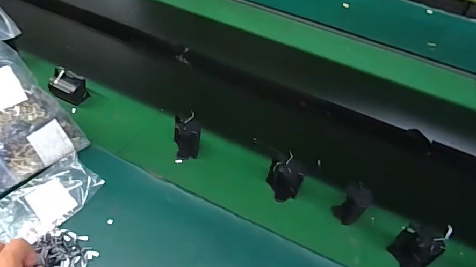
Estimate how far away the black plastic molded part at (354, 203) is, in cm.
53.1
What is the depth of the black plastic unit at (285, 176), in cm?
55.1
